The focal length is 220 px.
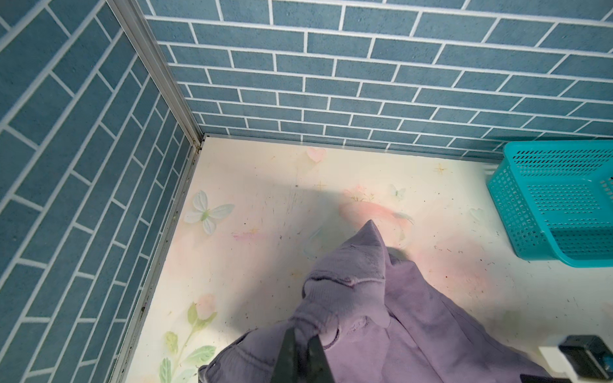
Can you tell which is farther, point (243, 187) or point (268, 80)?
point (243, 187)

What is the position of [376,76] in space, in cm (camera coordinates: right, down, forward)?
(14.1, -21.8, 47.1)

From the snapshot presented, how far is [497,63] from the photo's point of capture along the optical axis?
0.436 meters

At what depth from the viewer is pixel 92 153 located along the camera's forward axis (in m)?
0.352

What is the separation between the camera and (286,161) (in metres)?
0.596

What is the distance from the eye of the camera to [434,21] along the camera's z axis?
0.390 m

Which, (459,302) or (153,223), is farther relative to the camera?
(153,223)

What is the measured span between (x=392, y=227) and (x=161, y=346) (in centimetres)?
53.4

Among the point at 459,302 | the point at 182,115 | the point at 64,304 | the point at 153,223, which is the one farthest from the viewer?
the point at 182,115

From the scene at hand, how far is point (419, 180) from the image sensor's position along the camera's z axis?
59.5 centimetres

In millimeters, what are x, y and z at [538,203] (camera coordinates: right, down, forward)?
(601, 29, 588)

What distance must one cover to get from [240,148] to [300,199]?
22.0cm

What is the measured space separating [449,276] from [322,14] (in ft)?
1.797

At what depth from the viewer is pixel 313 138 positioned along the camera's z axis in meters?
0.628

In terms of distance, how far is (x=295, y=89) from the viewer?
0.508 meters

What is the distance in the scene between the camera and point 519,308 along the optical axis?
464 mm

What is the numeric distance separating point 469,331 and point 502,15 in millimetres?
505
